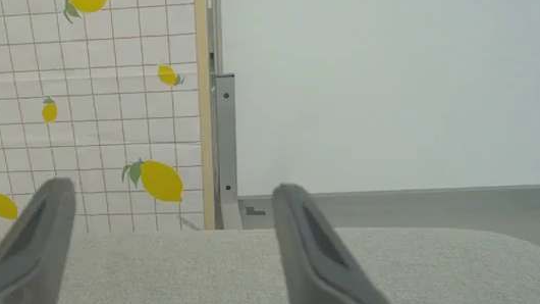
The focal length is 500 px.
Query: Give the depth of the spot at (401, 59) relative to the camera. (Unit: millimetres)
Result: Seen from the camera, the spot at (401, 59) lies at a depth of 1171 millimetres.
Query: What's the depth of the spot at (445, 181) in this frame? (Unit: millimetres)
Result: In this image, the depth of the spot at (445, 181) is roughly 1293 millimetres.
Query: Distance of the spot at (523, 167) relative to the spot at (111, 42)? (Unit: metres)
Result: The Euclidean distance from the spot at (111, 42) to the spot at (523, 167) measures 0.980 metres.
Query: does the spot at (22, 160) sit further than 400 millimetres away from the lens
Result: Yes
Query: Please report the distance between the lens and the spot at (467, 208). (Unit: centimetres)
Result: The camera is separated from the spot at (467, 208) by 136.9 centimetres.
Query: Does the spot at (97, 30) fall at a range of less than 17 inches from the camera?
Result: No
